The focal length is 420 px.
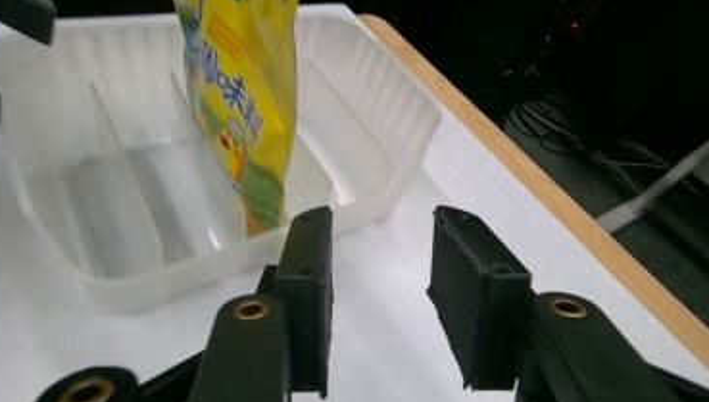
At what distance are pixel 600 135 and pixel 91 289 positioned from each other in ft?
5.778

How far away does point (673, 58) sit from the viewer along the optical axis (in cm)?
128.2

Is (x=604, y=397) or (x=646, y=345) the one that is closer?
(x=604, y=397)

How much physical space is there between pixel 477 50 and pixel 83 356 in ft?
5.178

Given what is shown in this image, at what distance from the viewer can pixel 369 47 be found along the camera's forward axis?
322 millimetres

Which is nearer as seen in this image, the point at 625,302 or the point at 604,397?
the point at 604,397

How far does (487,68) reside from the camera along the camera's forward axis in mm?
1540

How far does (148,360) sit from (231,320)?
19.3 centimetres

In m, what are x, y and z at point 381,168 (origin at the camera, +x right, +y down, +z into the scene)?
(0.019, -0.023, 0.303)

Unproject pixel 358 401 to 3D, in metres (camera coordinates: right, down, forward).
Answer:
(0.002, 0.115, 0.237)

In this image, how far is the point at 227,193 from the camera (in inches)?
9.90

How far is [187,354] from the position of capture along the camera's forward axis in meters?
0.227

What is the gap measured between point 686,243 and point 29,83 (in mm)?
1928

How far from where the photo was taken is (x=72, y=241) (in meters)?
0.246

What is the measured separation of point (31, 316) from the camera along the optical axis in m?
0.217

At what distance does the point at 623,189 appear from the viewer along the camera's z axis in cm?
166.3

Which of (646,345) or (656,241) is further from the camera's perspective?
(656,241)
